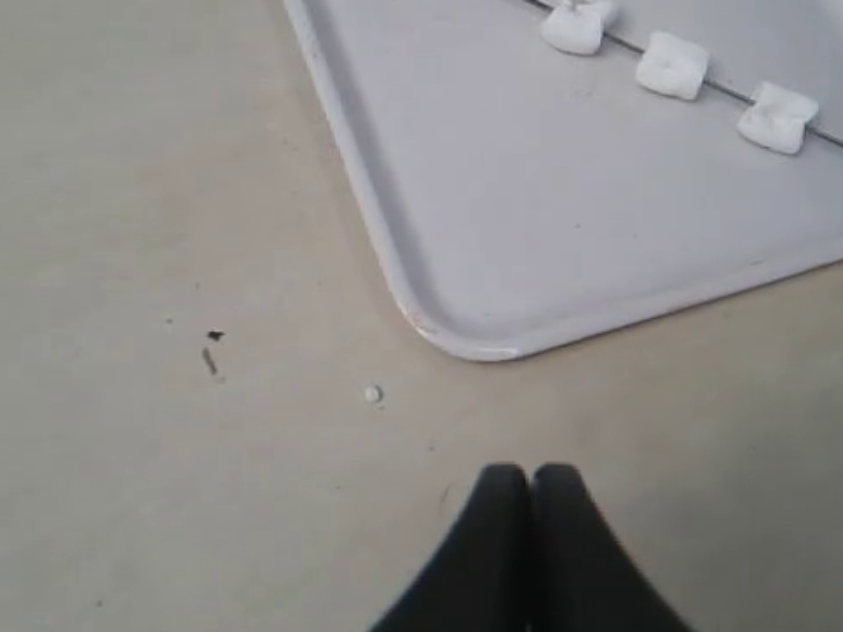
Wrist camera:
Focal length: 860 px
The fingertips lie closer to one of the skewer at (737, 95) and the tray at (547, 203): the tray.
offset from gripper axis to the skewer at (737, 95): 8.8 cm to the right, then 2.4 cm up.
